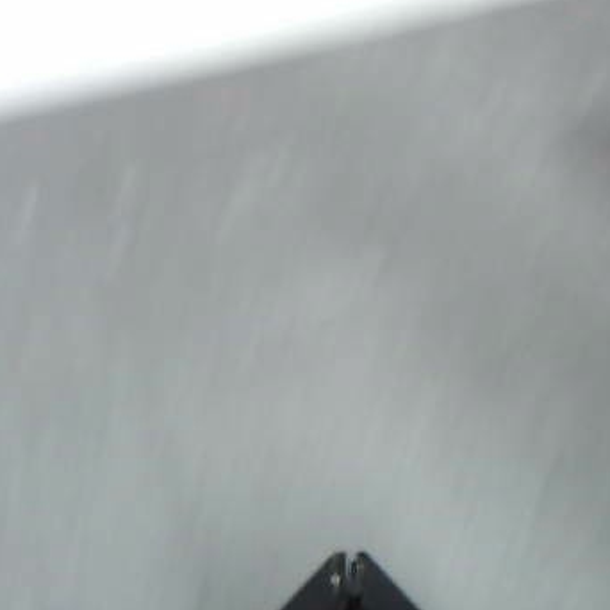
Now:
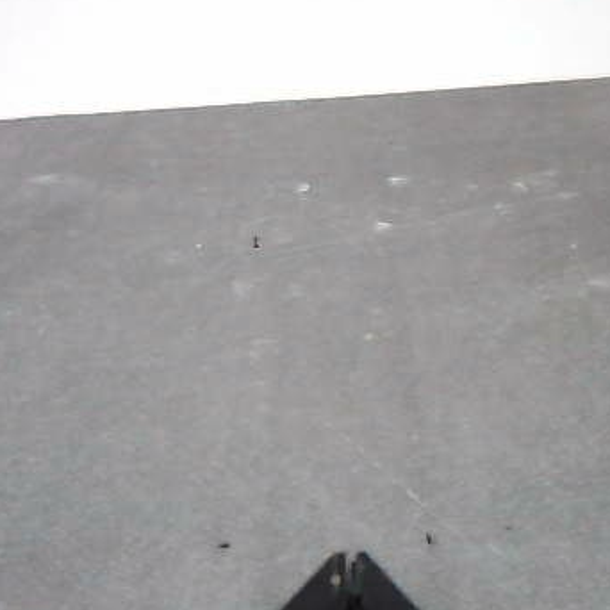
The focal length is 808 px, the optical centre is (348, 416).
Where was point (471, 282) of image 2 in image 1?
[210, 332]
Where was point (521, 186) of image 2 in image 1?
[249, 203]
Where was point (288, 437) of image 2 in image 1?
[43, 562]
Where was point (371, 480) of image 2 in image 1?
[132, 592]
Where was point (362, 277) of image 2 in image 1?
[101, 346]
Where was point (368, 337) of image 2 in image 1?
[113, 421]
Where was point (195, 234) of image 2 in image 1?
out of view
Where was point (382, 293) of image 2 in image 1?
[123, 363]
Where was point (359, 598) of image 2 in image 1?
on the gripper
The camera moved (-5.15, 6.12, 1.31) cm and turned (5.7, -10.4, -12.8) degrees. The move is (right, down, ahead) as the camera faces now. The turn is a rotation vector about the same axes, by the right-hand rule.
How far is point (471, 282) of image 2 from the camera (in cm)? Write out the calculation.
In image 1: (210, 332)
Lens distortion: small
Without the rotation = (210, 332) rotated by (-5.7, 10.4, 12.8) degrees = (370, 401)
Parallax in y = 401 - 282 = 119 px
Pixels from centre = 401 - 416 = -15 px
Depth = (focal length * move down - pixels from centre * move ahead) / parallax = (808 * 6.12 - (-15) * 1.31) / 119 = (4944.96 - (-19.65)) / 119 = 4964.61 / 119 = 41.7 cm
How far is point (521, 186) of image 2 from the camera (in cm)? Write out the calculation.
In image 1: (249, 203)
Lens distortion: small
Without the rotation = (249, 203) rotated by (-5.7, 10.4, 12.8) degrees = (435, 287)
Parallax in y = 287 - 186 = 101 px
Pixels from centre = 287 - 416 = -129 px
Depth = (focal length * move down - pixels from centre * move ahead) / parallax = (808 * 6.12 - (-129) * 1.31) / 101 = (4944.96 - (-168.99)) / 101 = 5113.95 / 101 = 50.6 cm
